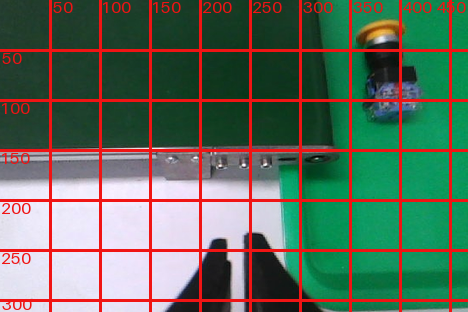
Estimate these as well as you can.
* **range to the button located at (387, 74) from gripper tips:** 25.3 cm
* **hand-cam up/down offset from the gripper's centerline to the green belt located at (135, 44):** Up by 4.1 cm
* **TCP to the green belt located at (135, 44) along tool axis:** 18.0 cm
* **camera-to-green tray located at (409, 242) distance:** 31.3 cm
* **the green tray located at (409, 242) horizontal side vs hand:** Right
